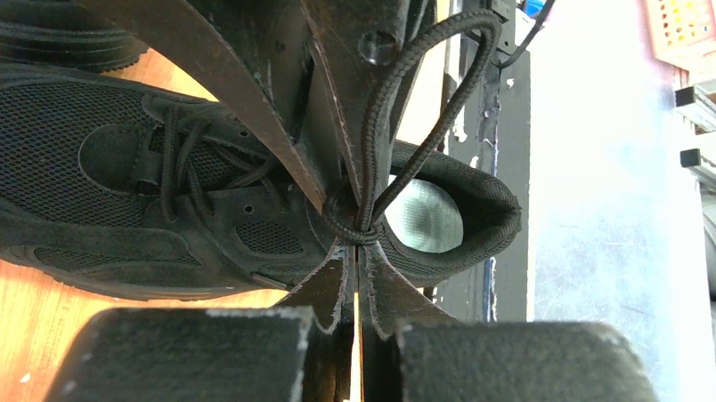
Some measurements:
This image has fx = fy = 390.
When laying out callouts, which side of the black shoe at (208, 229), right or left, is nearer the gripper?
Right.

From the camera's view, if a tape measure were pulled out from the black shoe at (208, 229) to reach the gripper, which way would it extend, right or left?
Right.

